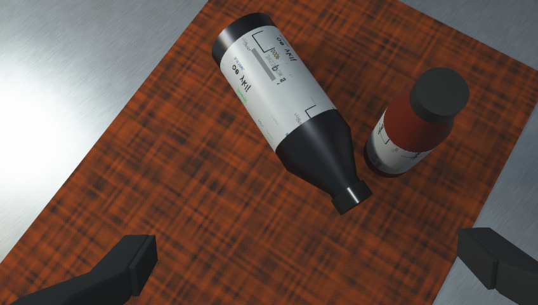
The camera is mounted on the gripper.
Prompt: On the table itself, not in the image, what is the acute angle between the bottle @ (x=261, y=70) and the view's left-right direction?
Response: 58°

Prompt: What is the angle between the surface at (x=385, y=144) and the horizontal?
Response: 90°

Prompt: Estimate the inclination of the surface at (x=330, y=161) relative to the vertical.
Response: 62°

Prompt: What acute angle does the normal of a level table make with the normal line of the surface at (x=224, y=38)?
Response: 34°

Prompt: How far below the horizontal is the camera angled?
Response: 74°

